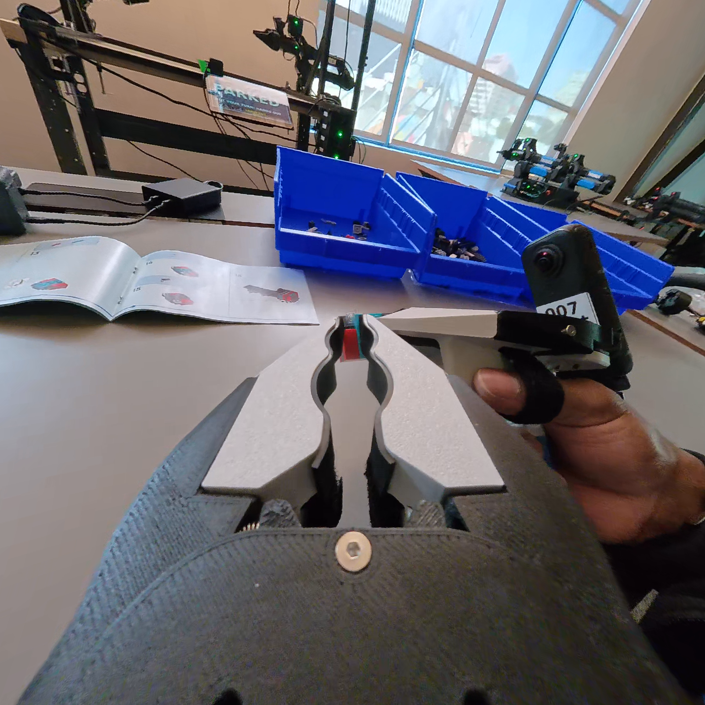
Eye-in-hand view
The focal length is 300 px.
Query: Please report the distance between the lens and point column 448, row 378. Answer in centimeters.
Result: Roughly 9.5 centimeters.
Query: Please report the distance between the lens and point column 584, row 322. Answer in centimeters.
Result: Roughly 15.6 centimeters.
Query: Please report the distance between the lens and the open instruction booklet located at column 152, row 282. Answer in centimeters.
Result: Roughly 30.1 centimeters.
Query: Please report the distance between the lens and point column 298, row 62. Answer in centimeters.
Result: Roughly 149.5 centimeters.
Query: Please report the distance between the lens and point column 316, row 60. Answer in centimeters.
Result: Roughly 131.7 centimeters.
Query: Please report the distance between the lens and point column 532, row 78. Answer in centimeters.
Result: Roughly 289.3 centimeters.
